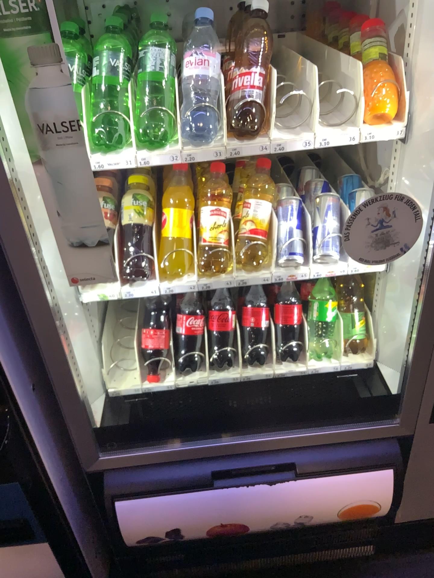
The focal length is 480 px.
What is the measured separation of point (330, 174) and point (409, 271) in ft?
1.36

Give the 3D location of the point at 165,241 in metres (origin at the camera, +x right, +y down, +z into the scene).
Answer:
(-0.10, -0.08, 0.98)

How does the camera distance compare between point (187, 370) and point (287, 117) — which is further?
point (187, 370)

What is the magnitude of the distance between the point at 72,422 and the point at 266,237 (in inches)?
21.2

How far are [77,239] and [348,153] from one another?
71 cm

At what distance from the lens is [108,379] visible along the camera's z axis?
1167 mm

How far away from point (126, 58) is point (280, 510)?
0.93 m

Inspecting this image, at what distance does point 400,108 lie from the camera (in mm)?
837

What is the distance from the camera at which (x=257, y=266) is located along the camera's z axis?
1.03 m

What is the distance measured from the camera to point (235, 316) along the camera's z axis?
116cm

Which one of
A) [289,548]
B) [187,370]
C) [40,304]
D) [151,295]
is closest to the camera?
[40,304]

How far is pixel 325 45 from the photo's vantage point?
102 cm

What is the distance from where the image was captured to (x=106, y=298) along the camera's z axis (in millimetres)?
1058

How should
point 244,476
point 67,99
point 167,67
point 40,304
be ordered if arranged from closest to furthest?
point 67,99, point 40,304, point 167,67, point 244,476

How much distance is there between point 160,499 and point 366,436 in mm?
449

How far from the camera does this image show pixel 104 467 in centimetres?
101

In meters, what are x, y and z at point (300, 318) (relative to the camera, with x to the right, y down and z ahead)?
(0.20, 0.08, 1.13)

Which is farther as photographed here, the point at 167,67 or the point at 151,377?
the point at 151,377

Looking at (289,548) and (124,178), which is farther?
(289,548)

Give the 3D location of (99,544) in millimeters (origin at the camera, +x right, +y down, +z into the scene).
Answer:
(-300, 675, 1248)

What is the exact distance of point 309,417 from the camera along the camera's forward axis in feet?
3.33

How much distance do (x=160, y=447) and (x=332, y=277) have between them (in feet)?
1.84

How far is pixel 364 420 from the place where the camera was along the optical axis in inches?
40.1
